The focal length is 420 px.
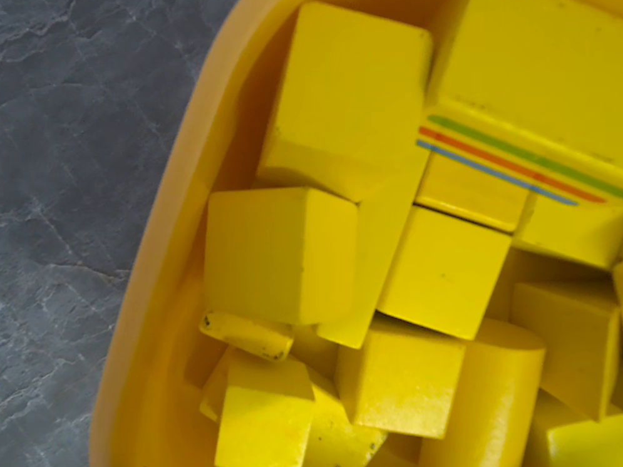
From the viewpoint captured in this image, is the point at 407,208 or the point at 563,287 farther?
the point at 563,287

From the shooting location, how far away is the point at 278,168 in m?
0.103

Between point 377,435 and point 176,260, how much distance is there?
0.304ft

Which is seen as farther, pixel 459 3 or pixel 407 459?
pixel 407 459

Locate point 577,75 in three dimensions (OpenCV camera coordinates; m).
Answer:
(0.052, -0.029, 0.100)

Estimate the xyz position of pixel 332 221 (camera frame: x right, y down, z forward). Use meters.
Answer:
(0.004, -0.002, 0.106)

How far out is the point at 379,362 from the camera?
12.9 centimetres

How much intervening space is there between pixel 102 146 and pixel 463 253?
0.121 m

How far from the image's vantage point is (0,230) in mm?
137

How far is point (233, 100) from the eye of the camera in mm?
93

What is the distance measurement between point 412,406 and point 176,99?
12.1 cm

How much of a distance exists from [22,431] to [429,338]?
15.6cm

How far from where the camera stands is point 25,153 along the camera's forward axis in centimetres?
13.6

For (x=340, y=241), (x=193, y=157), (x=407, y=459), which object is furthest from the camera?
(x=407, y=459)

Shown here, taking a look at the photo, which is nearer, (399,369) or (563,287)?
(399,369)

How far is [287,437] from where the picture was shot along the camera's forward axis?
0.118m

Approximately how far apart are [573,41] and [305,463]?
0.132 metres

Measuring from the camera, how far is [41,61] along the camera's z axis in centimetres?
13.4

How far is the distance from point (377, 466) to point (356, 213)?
10.0cm

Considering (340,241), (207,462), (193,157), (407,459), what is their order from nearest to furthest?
(193,157), (340,241), (207,462), (407,459)

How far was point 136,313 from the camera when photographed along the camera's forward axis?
85 mm

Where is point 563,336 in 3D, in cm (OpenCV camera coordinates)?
(7.4, 3.0, 14.3)

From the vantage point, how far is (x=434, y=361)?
0.430 feet
